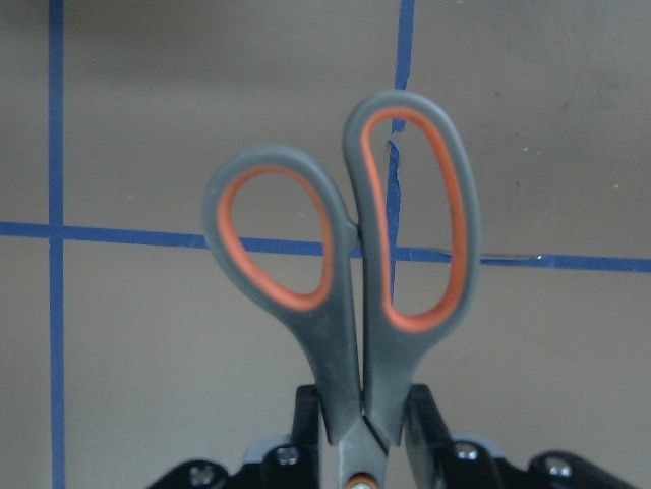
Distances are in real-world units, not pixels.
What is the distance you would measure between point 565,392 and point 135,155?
1.170 feet

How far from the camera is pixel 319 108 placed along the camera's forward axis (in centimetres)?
32.9

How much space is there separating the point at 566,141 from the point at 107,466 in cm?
41.3

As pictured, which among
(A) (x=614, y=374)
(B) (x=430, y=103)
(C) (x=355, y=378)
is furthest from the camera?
(A) (x=614, y=374)

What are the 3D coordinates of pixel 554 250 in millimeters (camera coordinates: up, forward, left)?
(-3, 339, -164)

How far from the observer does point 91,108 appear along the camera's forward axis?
32.9 centimetres

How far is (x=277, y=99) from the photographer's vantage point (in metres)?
0.33

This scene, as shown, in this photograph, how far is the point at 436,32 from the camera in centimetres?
32.3

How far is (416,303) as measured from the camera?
0.34m

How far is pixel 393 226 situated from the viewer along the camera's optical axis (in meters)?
0.34

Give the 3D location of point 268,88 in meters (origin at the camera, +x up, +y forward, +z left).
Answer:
(0.109, 0.327, 0.041)

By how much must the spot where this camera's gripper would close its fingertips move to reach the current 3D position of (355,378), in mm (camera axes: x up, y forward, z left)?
(18, -19, 4)

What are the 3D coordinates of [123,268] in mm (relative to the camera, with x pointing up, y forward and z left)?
(-16, 341, 147)

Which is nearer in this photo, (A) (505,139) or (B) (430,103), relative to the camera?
(B) (430,103)

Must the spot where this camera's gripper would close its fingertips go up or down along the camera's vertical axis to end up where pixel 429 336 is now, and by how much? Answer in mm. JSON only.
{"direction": "up", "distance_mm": 30}

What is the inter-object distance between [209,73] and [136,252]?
0.14 meters

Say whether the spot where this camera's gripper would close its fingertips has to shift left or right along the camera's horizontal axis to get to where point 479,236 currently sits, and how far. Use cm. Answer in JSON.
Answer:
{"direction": "right", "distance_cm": 8.9}

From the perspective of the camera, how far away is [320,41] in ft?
1.06

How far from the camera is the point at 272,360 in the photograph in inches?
13.63

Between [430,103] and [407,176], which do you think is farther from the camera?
[407,176]

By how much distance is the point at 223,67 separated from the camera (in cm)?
32.6

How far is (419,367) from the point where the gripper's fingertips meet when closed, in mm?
198

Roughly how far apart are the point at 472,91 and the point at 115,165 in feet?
0.84

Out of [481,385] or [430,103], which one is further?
[481,385]

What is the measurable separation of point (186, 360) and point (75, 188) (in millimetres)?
146

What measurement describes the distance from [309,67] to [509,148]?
15.0 cm

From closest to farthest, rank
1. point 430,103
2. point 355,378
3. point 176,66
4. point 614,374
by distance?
point 355,378
point 430,103
point 176,66
point 614,374
